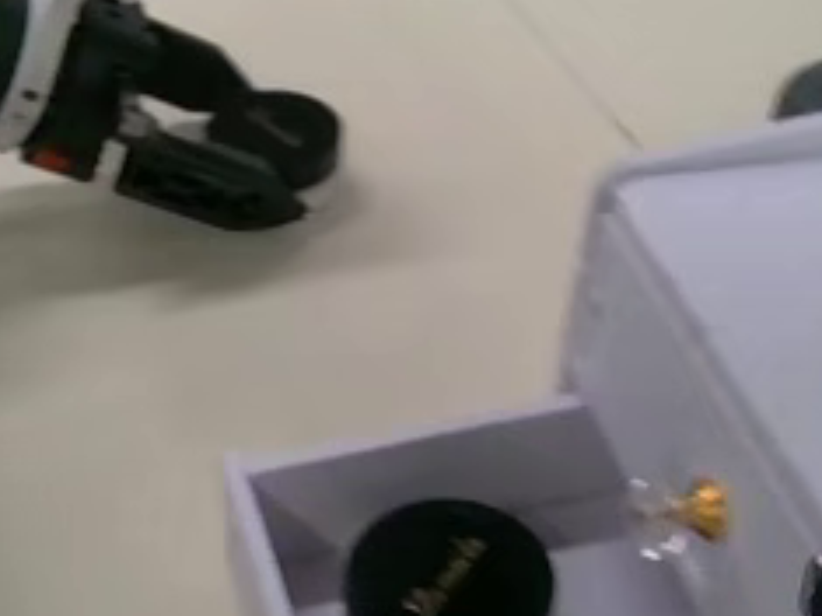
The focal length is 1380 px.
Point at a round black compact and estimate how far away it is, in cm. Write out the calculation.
Position in the image: (452, 582)
Opposite edges: (348, 610), (550, 610)
Apparent size = 550 − 348 = 202 px
Physical size ≈ 4.8 cm
Depth = focal length × physical size / apparent size = 1380 × 4.8 / 202 = 32.8 cm
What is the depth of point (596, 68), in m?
0.59
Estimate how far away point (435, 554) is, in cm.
34.2
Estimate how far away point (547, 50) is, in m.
0.60
